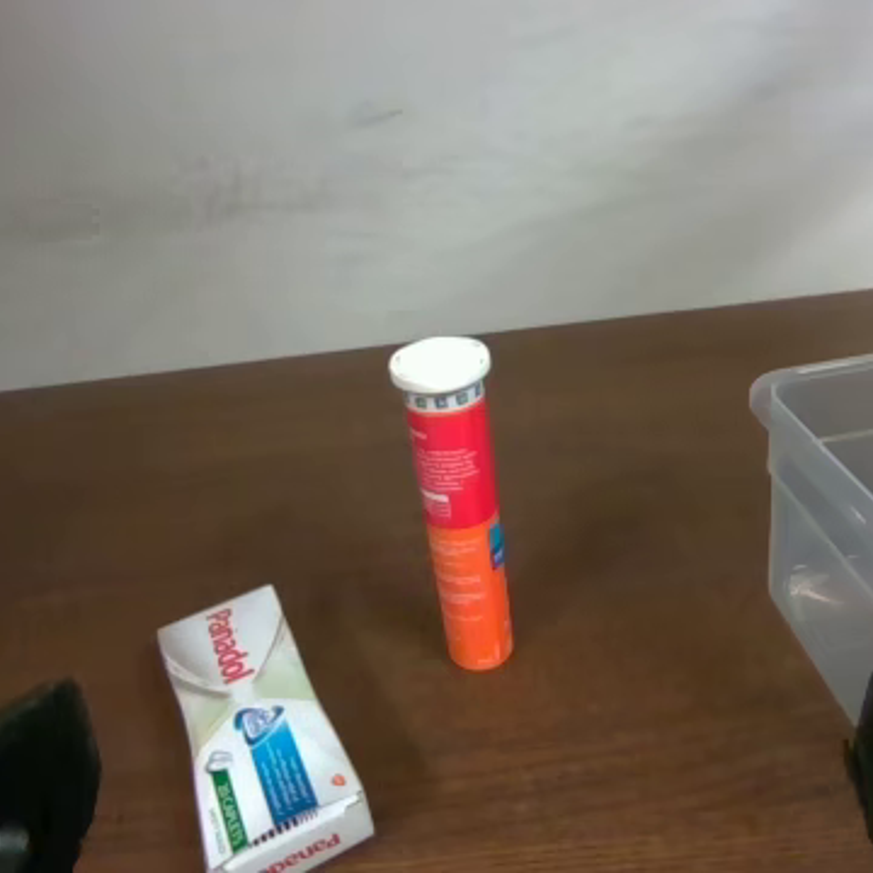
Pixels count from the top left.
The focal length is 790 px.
Q: Where is the box at (277, 786) relative to my fingertips, in my own frame in centimeters?
A: 6.5 to the left, then 13.7 down, then 10.4 forward
Q: how far the white cap from gripper fingers
Use centimeters.
A: 18.2
